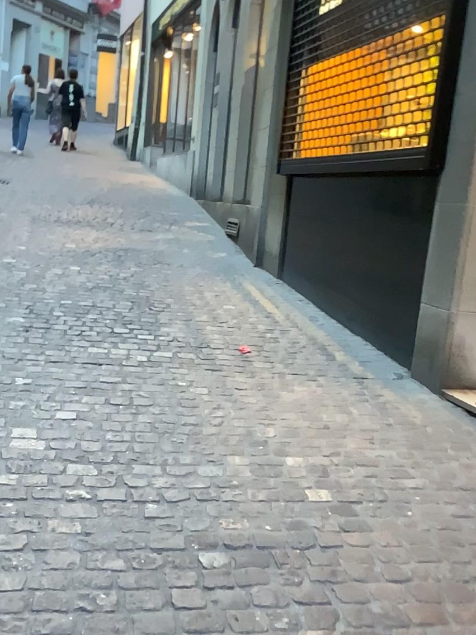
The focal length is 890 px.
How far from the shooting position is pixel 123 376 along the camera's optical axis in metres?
4.00

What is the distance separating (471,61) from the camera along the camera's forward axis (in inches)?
168

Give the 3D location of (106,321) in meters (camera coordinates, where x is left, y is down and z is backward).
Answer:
(0.72, 0.03, -4.97)

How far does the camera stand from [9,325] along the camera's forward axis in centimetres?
467

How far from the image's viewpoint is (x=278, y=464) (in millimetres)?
3133

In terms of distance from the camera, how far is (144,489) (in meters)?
2.81

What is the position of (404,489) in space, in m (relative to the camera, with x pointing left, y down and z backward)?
(-0.57, 0.59, -3.00)

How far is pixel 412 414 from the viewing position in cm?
386

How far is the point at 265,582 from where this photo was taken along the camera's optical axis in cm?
229

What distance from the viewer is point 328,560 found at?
2.43 meters

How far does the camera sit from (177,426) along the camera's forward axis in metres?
3.43
